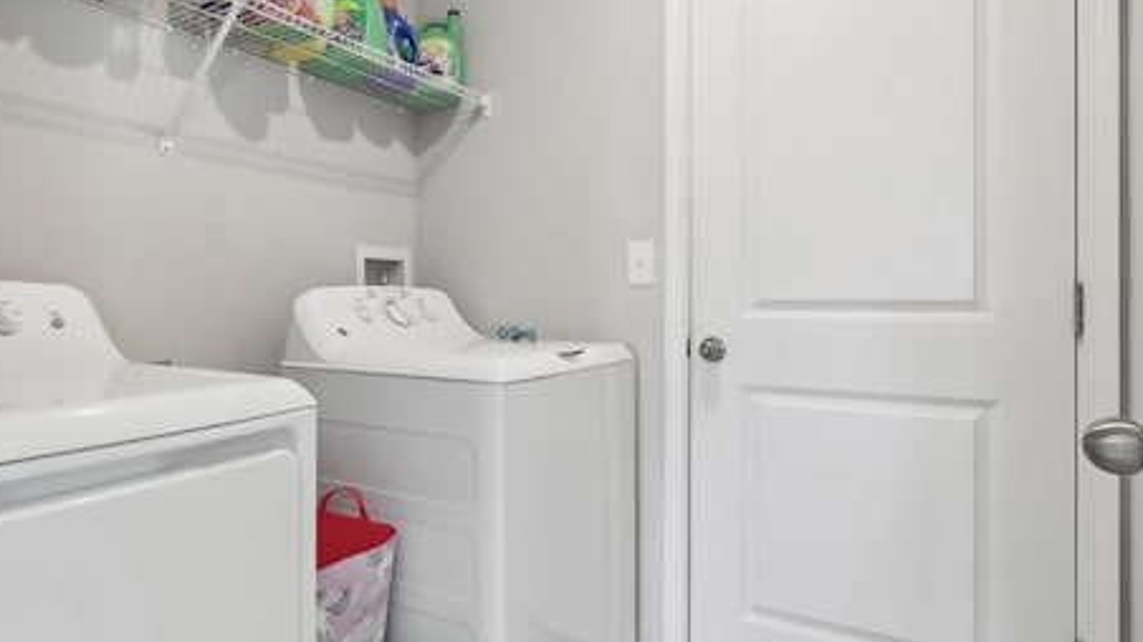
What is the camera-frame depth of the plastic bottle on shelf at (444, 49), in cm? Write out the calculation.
Edges: (448, 9), (454, 81)
Physical size parallel to the image plane: about 23.4 cm
Size in pixels = sqrt((454 - 448)^2 + (81 - 9)^2) = 72 px
Focal length: about 680 px
Depth = focal length * physical size / size in pixels = 680 * 23.4 / 72 = 221.0 cm
